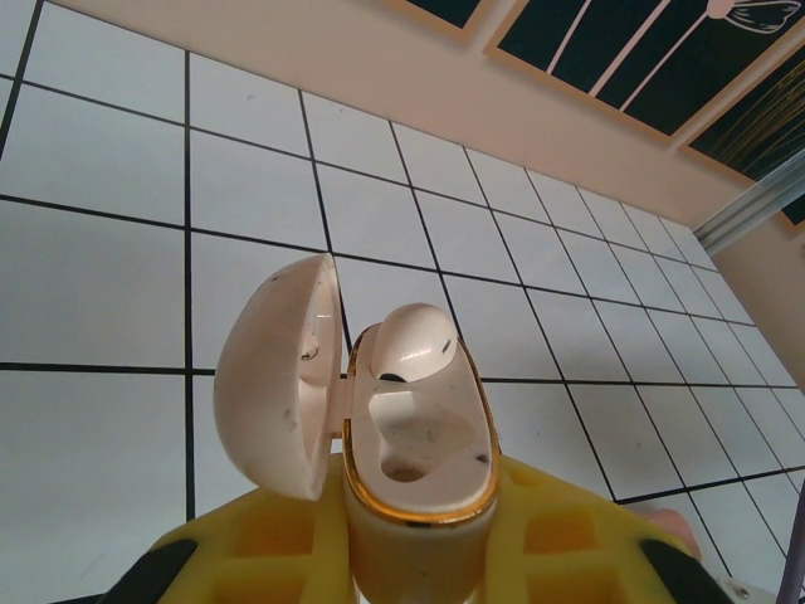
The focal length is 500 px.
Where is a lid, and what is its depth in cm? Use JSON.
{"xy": [278, 374], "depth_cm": 6.2}
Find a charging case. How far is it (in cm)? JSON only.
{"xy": [420, 439], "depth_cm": 7.7}
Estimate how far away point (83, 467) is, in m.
0.214
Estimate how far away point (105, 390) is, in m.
0.236
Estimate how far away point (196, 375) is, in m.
0.263
